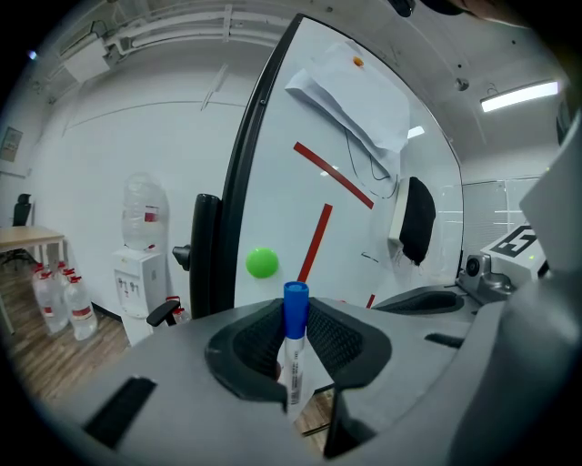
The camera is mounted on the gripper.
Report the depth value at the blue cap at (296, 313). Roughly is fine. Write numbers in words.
four inches

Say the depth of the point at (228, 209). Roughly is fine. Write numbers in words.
four inches

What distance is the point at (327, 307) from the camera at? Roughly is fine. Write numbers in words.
four inches

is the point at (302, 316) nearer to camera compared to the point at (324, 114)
yes

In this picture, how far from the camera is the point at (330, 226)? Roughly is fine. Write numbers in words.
six inches

